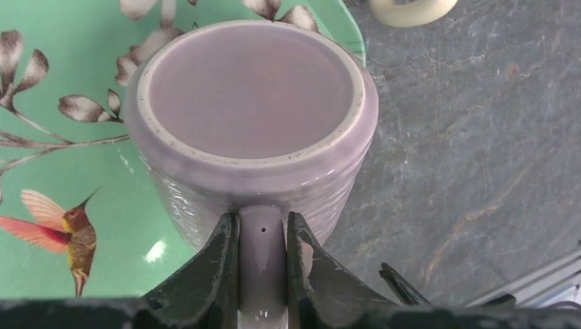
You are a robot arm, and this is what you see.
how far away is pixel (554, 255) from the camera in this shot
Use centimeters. It's 59.1 centimeters away.
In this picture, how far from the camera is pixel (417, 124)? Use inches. Roughly 14.0 inches from the viewpoint.
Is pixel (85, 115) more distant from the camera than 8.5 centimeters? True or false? true
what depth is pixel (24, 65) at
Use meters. The depth is 0.185 meters.
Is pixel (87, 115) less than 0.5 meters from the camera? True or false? true
